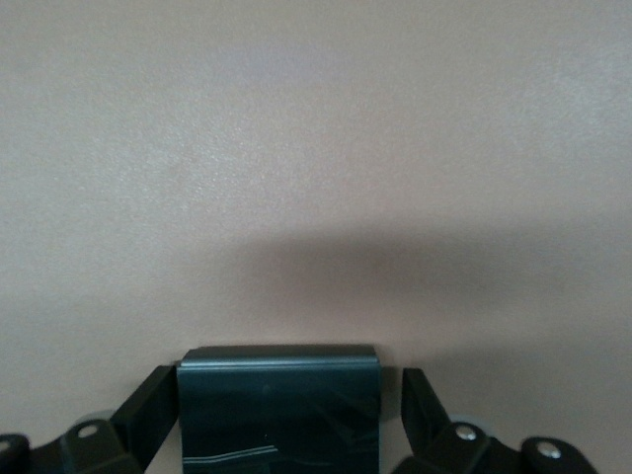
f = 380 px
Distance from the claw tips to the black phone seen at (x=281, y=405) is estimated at 3 cm.
